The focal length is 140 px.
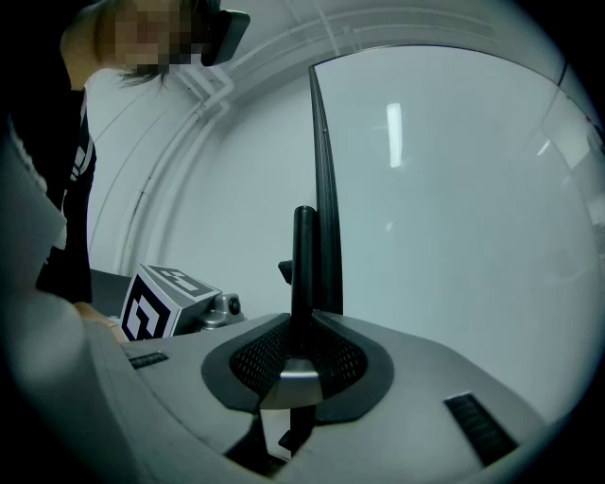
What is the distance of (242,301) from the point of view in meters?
0.599

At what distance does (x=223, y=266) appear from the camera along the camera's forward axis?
2.319 ft

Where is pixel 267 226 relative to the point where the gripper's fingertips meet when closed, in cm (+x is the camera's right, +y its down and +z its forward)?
(-15.7, -12.0, 55.1)

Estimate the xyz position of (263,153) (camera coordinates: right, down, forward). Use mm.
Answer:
(-265, -581, 851)

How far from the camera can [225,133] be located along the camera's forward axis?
126.3 cm

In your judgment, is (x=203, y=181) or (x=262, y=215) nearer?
(x=262, y=215)

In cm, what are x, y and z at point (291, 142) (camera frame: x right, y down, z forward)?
(-7.0, -60.4, 77.6)

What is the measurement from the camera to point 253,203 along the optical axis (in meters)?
0.741

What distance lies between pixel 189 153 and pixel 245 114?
813 mm

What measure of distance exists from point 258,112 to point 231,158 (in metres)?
0.679

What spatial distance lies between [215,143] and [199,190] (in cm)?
59.4

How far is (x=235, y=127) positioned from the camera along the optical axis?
3.948ft

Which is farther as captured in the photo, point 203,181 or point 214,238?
point 203,181

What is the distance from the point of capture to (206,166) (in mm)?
1113

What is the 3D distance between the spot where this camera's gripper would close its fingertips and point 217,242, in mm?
832

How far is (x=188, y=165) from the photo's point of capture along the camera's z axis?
921 millimetres

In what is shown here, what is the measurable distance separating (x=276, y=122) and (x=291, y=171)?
63.5 cm

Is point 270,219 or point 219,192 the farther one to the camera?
point 219,192

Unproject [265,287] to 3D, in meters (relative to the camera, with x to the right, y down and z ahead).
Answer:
(-0.160, 0.199, 0.576)

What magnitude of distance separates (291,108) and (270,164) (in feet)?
2.186

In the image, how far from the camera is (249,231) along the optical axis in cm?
69.8

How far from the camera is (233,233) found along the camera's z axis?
742 mm

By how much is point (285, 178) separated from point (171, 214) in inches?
35.84

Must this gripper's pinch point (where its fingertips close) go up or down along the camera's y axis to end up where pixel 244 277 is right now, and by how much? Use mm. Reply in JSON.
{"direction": "down", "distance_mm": 119}
